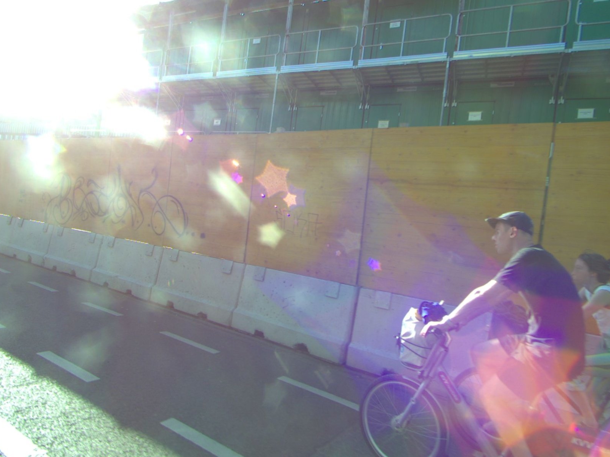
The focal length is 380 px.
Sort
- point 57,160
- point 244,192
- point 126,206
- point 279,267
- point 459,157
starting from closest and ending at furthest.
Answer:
point 459,157, point 279,267, point 244,192, point 126,206, point 57,160

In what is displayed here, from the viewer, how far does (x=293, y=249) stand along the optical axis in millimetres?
5529

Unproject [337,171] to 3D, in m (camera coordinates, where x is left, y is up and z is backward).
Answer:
(-0.45, 0.76, -5.16)

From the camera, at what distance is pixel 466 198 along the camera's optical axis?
4299 mm

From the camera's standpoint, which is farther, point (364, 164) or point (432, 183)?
point (364, 164)

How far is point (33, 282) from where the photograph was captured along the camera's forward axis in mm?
7377

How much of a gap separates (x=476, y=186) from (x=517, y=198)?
44 centimetres

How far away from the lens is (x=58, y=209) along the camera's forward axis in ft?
29.8

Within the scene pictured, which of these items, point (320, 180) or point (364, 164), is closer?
point (364, 164)

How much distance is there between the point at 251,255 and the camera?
599 centimetres

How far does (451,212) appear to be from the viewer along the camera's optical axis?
173 inches

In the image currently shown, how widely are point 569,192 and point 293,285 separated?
350 cm

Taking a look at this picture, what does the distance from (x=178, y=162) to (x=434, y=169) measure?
4.61m

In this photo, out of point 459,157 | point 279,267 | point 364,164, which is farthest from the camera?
point 279,267

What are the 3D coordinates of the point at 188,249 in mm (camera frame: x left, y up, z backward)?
(2069, -355, -6727)

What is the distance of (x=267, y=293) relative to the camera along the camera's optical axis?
5656 mm

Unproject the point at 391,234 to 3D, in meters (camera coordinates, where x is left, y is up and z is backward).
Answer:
(-1.10, -0.08, -4.75)

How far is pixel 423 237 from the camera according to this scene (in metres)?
4.56

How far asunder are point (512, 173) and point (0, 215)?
12838 millimetres

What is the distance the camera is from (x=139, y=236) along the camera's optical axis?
7453 millimetres

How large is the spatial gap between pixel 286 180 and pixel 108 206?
178 inches

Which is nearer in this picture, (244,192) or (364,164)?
(364,164)

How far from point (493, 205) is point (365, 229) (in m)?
1.54
